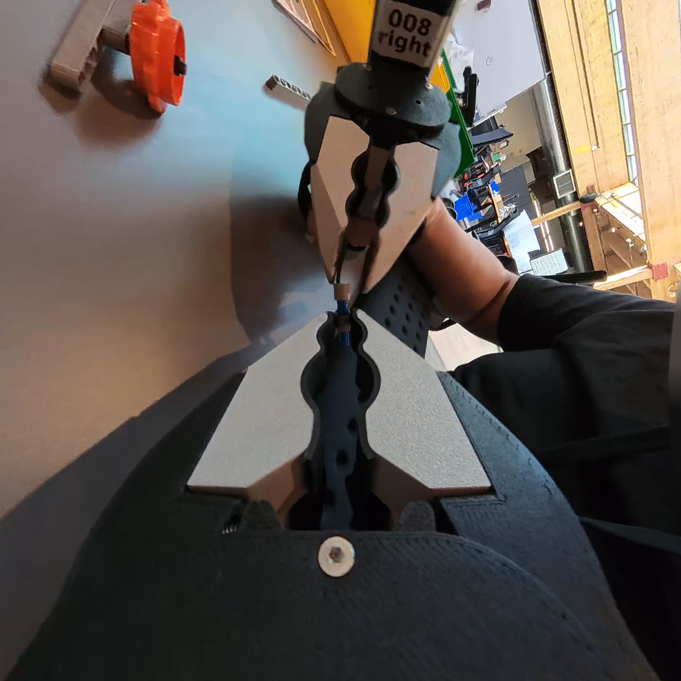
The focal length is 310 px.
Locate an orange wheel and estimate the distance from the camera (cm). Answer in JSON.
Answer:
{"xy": [157, 53], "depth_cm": 12.7}

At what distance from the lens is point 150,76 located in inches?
5.08

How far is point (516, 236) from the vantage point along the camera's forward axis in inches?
149.69

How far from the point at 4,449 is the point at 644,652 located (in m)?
0.298

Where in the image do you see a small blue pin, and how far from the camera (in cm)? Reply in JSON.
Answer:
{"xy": [343, 326], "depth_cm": 14.4}

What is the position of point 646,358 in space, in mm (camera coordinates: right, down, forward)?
(262, 16, 259)

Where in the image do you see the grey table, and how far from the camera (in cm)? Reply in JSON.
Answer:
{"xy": [97, 292], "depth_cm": 11.1}

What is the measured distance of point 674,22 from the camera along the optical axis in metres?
3.871

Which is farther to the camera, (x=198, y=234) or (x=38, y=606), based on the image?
(x=198, y=234)

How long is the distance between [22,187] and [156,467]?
10.4 centimetres

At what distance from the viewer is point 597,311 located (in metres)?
0.328

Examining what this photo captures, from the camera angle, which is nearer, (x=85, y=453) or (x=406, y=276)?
(x=85, y=453)

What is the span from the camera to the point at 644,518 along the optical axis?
0.190 m

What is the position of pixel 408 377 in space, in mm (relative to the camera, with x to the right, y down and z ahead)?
(21, 11, 93)

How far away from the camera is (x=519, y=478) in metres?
0.065

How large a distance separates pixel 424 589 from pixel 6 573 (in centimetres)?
10.2

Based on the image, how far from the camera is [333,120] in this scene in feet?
0.574

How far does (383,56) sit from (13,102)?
19.1 cm

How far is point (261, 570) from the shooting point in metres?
0.049
